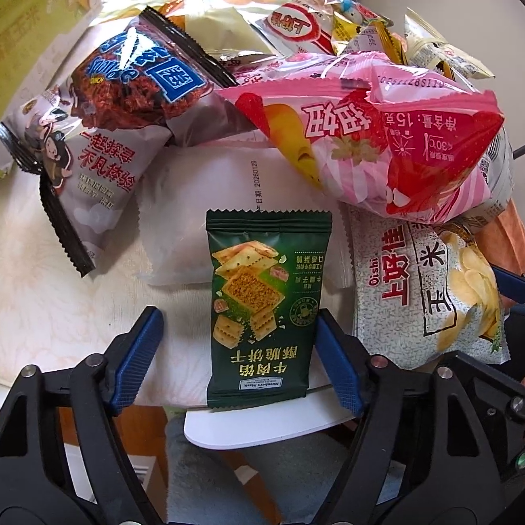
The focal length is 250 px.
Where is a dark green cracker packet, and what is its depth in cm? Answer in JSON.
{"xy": [268, 257], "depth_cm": 9.5}
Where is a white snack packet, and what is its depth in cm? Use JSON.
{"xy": [194, 181], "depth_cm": 11.4}
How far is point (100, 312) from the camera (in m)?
0.113
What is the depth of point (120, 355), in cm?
7.4
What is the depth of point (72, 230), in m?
0.103
